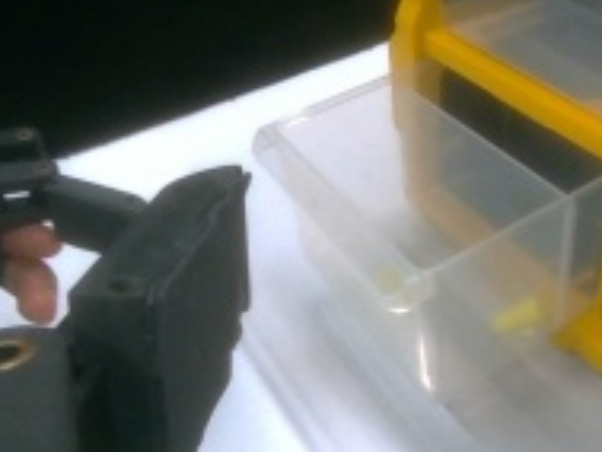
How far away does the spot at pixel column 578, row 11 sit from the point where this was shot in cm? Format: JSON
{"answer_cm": 24.6}
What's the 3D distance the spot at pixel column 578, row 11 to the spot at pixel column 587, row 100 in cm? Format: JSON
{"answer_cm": 3.4}
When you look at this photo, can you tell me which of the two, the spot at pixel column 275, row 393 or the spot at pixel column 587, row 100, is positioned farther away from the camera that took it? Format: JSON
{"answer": "spot at pixel column 275, row 393"}
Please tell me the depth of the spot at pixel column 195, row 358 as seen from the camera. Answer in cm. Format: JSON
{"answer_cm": 8.0}
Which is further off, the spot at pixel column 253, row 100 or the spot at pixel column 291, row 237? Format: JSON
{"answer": "spot at pixel column 253, row 100"}
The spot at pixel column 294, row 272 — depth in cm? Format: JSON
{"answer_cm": 38.1}
